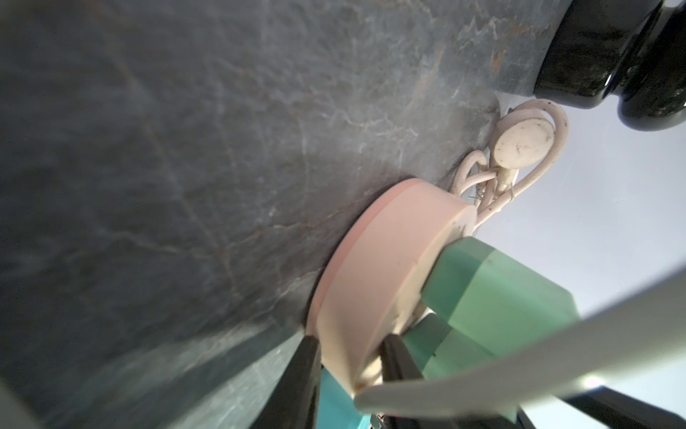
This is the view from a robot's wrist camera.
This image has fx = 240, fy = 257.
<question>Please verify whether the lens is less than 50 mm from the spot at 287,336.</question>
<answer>no</answer>
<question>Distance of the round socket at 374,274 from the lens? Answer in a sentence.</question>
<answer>The range from the camera to the round socket at 374,274 is 83 mm.</answer>
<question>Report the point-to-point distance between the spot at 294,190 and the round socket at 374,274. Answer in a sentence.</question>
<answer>distance from the spot at 294,190 to the round socket at 374,274 is roughly 40 mm</answer>
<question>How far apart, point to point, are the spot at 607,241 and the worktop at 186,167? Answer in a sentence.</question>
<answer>The spot at 607,241 and the worktop at 186,167 sit about 563 mm from each other.</answer>
